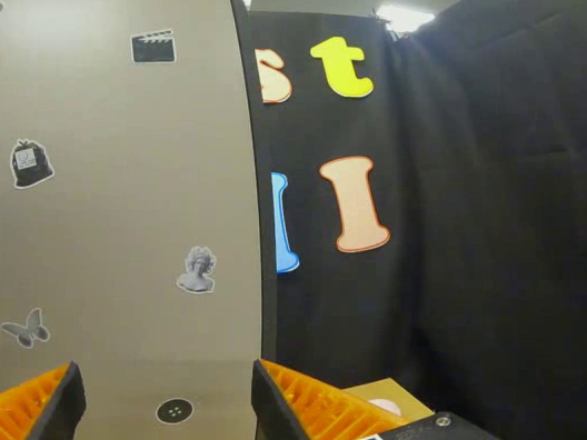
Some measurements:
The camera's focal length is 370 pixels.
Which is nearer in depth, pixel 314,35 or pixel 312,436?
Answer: Pixel 312,436
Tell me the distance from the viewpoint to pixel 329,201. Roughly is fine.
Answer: 103 centimeters
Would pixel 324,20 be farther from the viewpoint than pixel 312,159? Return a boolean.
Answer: True
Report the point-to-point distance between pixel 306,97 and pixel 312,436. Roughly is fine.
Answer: 113 centimeters
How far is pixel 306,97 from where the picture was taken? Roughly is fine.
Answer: 110 centimeters
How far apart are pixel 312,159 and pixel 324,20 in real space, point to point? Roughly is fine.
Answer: 70 centimeters
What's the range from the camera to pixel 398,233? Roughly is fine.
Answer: 105 centimeters
